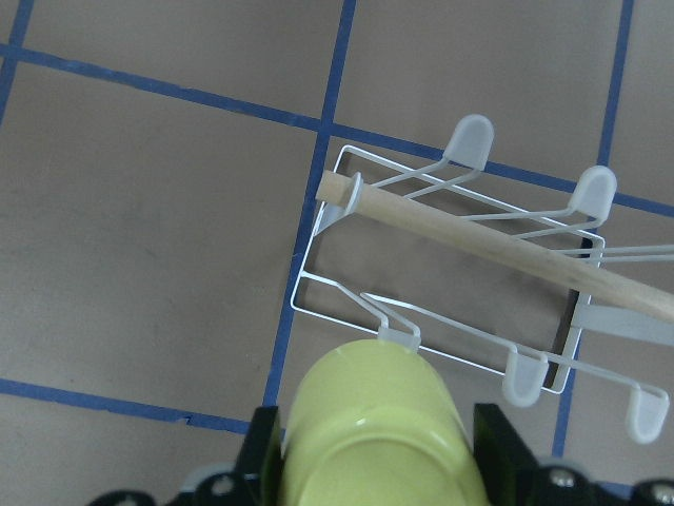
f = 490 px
Where in the image can you see a wooden rod?
Answer: <473, 237>
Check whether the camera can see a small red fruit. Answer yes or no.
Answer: no
